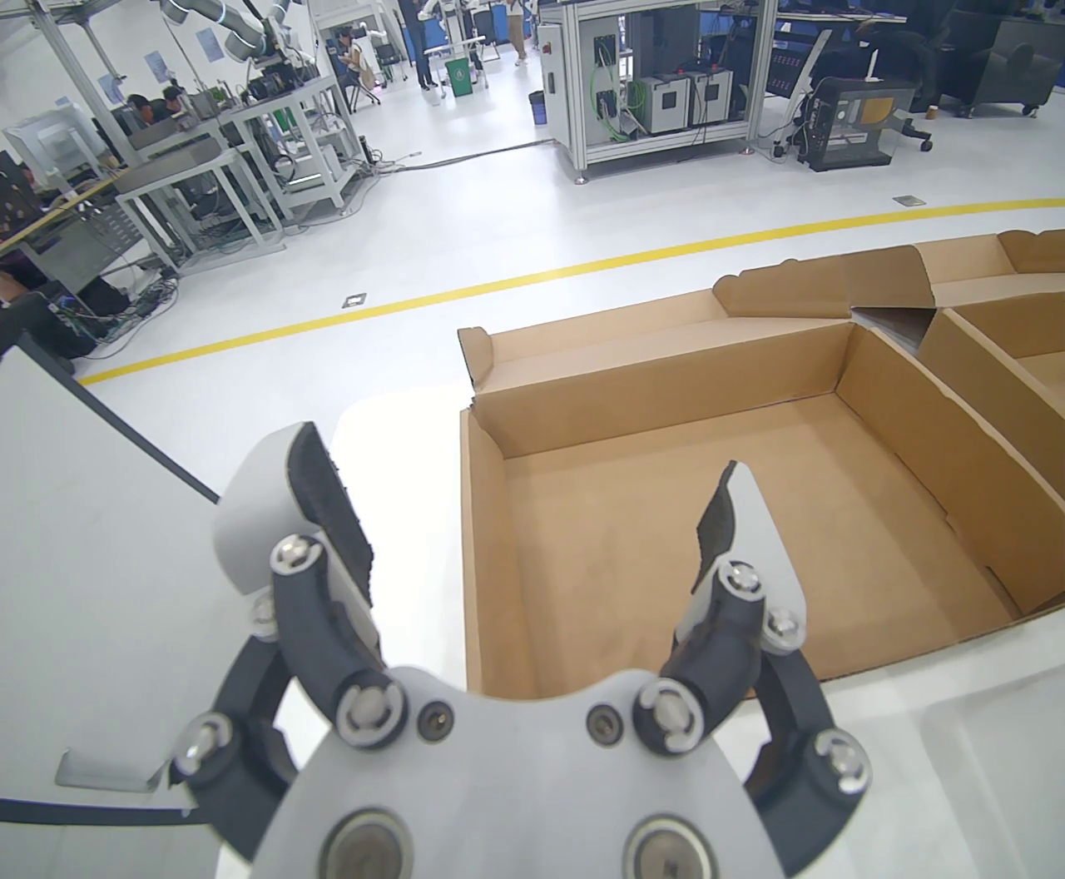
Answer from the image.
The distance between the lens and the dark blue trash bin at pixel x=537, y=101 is 3.70 metres.
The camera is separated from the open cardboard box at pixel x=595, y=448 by 0.34 metres.
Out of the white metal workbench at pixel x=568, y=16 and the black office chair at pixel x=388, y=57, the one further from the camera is the black office chair.
